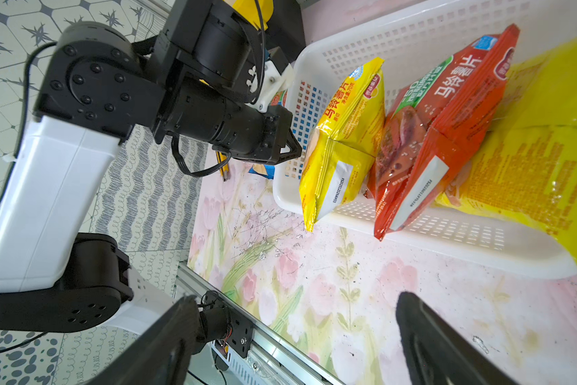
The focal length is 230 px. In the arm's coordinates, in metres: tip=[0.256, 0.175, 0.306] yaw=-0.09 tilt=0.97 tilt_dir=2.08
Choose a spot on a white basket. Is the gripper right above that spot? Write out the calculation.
White basket: at (557, 8)
Spot straight below the gripper: (432, 266)
Gap right in the picture ~ 0.152 m
Gap up in the picture ~ 0.227 m
Picture right, in the arm's axes = (cos(yaw), sin(yaw)) = (cos(-0.09), sin(-0.09)) = (0.996, -0.090)
Picture up, in the arm's axes = (-sin(yaw), cos(yaw)) = (0.090, 0.996)
Move = gap right * picture right + gap up * picture up = 0.152 * (0.996, -0.090) + 0.227 * (0.090, 0.996) = (0.172, 0.212) m
New position = tip + move = (0.256, 0.175) + (0.172, 0.212) = (0.428, 0.387) m
Length of the move = sqrt(0.172**2 + 0.212**2) = 0.273 m
Lined up (within 0.02 m)? 0.273 >= 0.02, so no
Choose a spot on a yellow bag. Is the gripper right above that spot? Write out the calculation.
Yellow bag: at (344, 144)
Spot straight below the gripper: (432, 266)
Gap right in the picture ~ -0.024 m
Gap up in the picture ~ 0.109 m
Picture right, in the arm's axes = (cos(yaw), sin(yaw)) = (cos(-0.09), sin(-0.09)) = (0.996, -0.090)
Picture up, in the arm's axes = (-sin(yaw), cos(yaw)) = (0.090, 0.996)
Move = gap right * picture right + gap up * picture up = -0.024 * (0.996, -0.090) + 0.109 * (0.090, 0.996) = (-0.014, 0.111) m
New position = tip + move = (0.256, 0.175) + (-0.014, 0.111) = (0.242, 0.286) m
Length of the move = sqrt((-0.014)**2 + 0.111**2) = 0.112 m
Lined up (within 0.02 m)? 0.112 >= 0.02, so no
